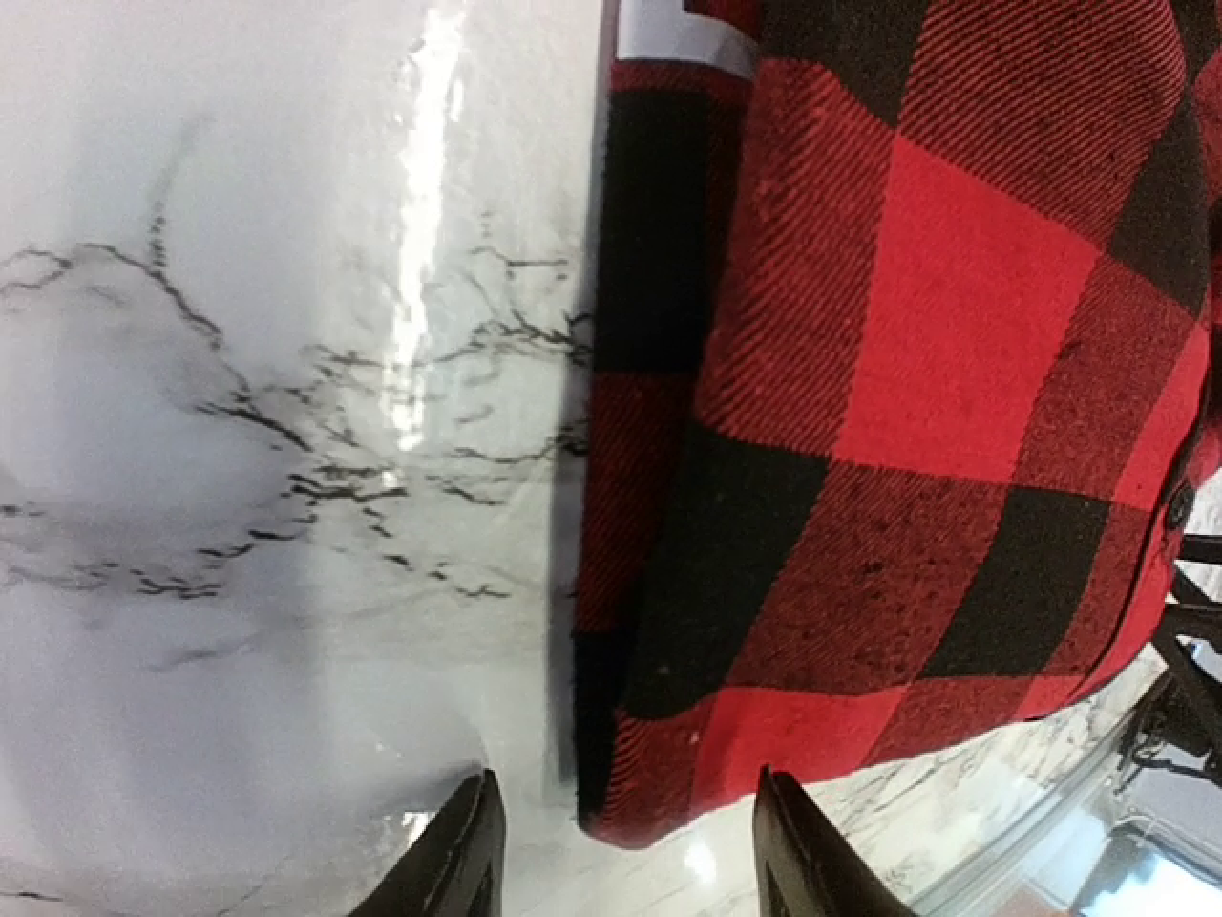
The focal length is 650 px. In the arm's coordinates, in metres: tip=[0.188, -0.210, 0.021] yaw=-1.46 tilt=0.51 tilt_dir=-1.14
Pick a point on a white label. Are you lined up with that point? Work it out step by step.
White label: at (659, 29)
Where the gripper would land: (629, 806)
Offset right in the image ≈ 0.011 m
Offset up in the image ≈ 0.115 m
Image right, in the arm's axes = (cos(yaw), sin(yaw)) = (cos(-1.46), sin(-1.46)) = (0.111, -0.994)
Image up, in the arm's axes = (-sin(yaw), cos(yaw)) = (0.994, 0.111)
Move = offset right × image right + offset up × image up = 0.011 × (0.111, -0.994) + 0.115 × (0.994, 0.111) = (0.116, 0.002) m
Target = tip + move = (0.188, -0.210) + (0.116, 0.002) = (0.304, -0.208) m
Distance to move = √(0.116² + 0.002²) = 0.116 m
Lined up (within 0.02 m)? 0.116 ≥ 0.02, so no
